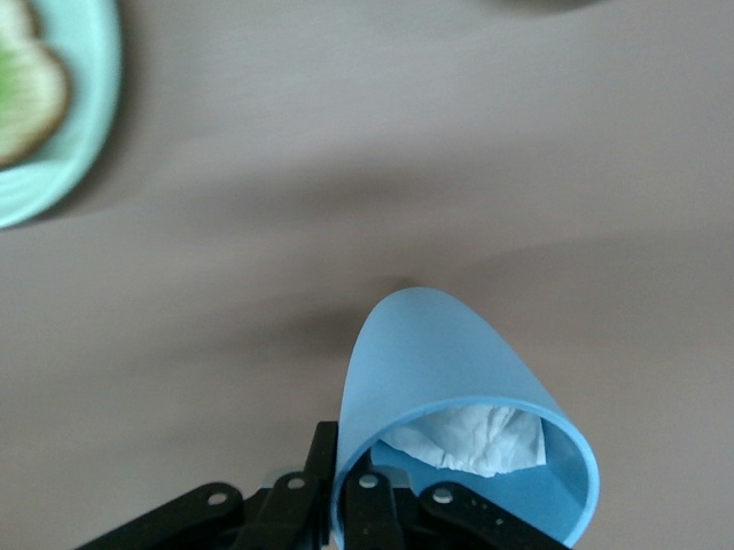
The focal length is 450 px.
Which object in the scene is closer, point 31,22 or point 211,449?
point 31,22

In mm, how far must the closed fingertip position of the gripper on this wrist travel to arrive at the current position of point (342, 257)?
119

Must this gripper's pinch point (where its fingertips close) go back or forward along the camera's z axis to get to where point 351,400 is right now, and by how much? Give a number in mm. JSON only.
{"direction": "back", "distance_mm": 20}

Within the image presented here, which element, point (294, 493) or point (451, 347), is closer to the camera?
point (294, 493)

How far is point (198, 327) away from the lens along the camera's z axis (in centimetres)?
26.9

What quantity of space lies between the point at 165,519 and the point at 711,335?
1.049 ft

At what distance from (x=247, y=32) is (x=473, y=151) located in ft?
0.420

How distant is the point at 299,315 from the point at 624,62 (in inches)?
8.70

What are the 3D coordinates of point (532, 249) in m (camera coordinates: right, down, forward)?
(0.094, -0.018, 0.257)

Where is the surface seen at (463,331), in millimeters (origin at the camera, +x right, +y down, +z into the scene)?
(36, 20, 172)

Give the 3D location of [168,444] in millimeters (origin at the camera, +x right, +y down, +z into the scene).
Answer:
(-137, 111, 299)

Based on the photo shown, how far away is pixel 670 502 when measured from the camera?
32.9 centimetres

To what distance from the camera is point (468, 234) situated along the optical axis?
253mm

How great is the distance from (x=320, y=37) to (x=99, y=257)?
6.77 inches

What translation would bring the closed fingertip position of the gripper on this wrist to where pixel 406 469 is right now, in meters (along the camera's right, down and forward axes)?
(0.025, 0.016, 0.020)

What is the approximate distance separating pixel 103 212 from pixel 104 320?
67 mm

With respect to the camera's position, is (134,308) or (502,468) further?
(134,308)

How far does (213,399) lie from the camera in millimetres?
287

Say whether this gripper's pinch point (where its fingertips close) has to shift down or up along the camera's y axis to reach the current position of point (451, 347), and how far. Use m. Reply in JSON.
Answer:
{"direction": "up", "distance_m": 0.039}

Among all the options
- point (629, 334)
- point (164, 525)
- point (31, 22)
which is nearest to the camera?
point (164, 525)

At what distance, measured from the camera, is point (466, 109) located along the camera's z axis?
0.754 feet

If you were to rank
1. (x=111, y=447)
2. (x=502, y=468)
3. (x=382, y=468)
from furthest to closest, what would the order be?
(x=111, y=447)
(x=502, y=468)
(x=382, y=468)

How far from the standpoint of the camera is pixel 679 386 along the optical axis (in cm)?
29.3

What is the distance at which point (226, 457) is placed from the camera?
0.304 m

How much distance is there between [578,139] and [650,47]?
0.175 feet

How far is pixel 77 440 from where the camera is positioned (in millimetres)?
296

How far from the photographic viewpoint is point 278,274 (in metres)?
0.258
